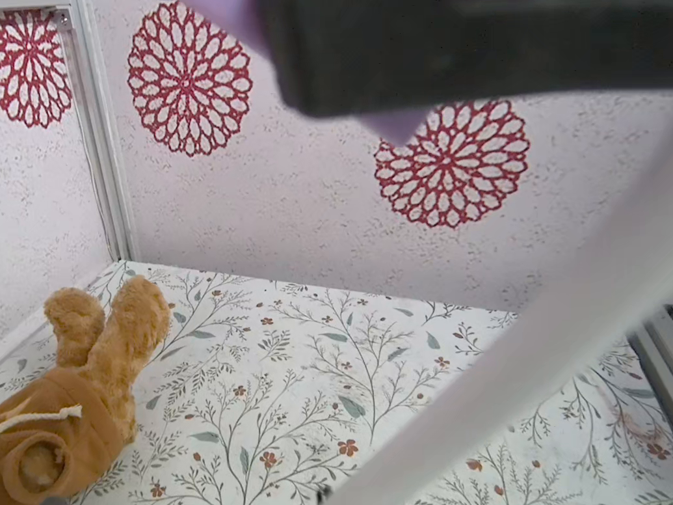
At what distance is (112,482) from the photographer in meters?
0.359

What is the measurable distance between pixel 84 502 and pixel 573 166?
0.629m

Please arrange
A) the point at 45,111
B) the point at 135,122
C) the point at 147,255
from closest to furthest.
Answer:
the point at 45,111, the point at 135,122, the point at 147,255

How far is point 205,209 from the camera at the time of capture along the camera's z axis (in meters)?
0.717

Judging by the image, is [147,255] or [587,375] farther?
[147,255]

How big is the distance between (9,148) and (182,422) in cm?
42.5

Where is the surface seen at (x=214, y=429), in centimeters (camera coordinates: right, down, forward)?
(-12.5, 16.9, 42.4)

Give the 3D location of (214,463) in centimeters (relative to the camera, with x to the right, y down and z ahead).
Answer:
(-11.5, 18.7, 39.1)

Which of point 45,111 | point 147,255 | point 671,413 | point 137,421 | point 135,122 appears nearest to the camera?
point 137,421

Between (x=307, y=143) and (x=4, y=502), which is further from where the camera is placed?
(x=307, y=143)

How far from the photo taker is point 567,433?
46.3cm

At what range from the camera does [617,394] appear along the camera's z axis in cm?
51.2

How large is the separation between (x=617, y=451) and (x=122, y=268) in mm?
663

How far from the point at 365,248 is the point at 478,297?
16.7 centimetres

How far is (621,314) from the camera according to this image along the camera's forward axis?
48 mm

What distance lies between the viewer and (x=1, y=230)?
0.500m

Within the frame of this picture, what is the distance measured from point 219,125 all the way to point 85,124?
235 millimetres

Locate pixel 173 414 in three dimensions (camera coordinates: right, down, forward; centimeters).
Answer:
(-17.3, 16.3, 43.3)

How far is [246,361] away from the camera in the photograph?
20.13 inches

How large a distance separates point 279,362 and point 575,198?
397 mm

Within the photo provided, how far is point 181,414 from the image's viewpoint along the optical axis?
1.424 ft

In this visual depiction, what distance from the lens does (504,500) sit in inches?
15.61

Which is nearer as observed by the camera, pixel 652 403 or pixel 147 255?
pixel 652 403
